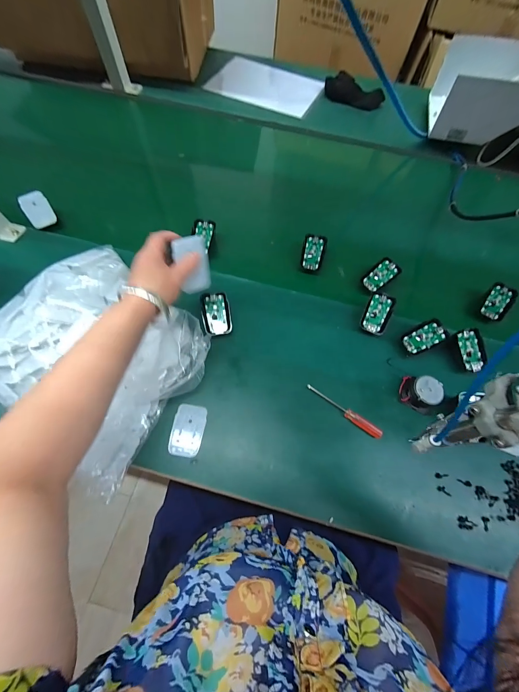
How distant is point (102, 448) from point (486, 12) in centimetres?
159.8

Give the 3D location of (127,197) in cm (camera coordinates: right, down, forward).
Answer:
(-50.4, -56.8, 106.9)

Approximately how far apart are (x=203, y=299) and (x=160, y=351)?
0.363 ft

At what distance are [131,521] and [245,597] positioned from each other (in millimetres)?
953

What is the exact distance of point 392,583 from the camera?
0.471 m

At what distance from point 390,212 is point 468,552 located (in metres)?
0.782

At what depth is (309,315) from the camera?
506 mm

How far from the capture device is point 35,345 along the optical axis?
39.2 centimetres

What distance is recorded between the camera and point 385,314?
479 mm

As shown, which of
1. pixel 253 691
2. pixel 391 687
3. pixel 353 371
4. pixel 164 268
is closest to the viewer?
pixel 253 691

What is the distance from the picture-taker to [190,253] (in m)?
0.360

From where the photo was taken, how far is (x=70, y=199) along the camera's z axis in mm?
1088

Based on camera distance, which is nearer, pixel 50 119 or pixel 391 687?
pixel 391 687

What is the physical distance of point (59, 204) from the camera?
111.3cm

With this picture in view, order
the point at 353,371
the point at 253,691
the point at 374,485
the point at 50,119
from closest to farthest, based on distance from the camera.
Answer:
the point at 253,691 → the point at 374,485 → the point at 353,371 → the point at 50,119

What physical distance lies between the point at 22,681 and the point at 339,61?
164.5 centimetres

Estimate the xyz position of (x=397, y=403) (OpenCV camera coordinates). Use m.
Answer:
(0.220, 0.092, 0.444)

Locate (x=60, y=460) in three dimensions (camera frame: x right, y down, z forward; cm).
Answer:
(-17.5, 10.0, 24.6)

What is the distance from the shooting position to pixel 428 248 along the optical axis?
0.651 metres

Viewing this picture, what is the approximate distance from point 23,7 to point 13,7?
0.023 metres

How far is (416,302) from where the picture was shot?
0.703 meters

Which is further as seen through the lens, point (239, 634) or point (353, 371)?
point (353, 371)
